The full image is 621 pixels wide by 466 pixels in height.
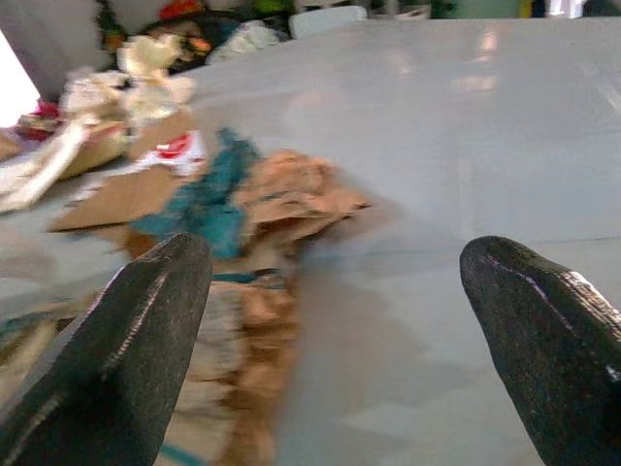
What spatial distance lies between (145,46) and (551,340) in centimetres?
43.7

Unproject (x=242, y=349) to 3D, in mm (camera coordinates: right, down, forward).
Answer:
(-22, 39, 128)

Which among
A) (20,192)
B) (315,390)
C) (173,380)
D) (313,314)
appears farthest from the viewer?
(20,192)

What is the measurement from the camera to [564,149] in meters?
0.246

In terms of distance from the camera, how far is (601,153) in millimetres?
234

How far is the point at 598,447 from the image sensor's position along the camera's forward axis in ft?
0.196

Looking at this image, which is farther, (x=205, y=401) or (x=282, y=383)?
(x=282, y=383)

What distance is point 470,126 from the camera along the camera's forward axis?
0.978ft

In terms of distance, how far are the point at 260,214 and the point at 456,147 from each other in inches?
6.24

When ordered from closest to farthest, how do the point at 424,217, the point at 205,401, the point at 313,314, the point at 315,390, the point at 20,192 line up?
the point at 205,401 → the point at 315,390 → the point at 313,314 → the point at 424,217 → the point at 20,192

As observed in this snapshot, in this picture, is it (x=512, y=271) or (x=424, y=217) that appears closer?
(x=512, y=271)

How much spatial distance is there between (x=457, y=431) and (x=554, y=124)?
0.245m

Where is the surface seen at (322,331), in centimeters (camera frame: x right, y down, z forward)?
(0.5, 4.2, 15.9)

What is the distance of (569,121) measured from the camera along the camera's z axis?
0.910 feet

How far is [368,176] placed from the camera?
0.259m

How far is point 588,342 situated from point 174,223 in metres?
0.173

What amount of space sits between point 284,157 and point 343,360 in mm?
162

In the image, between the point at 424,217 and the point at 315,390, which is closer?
the point at 315,390

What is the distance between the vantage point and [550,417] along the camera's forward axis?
69mm

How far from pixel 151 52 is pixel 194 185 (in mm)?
250

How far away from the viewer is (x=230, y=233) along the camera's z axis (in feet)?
0.607

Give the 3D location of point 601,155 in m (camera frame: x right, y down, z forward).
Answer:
(0.172, -0.043, 0.232)

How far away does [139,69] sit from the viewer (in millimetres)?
358
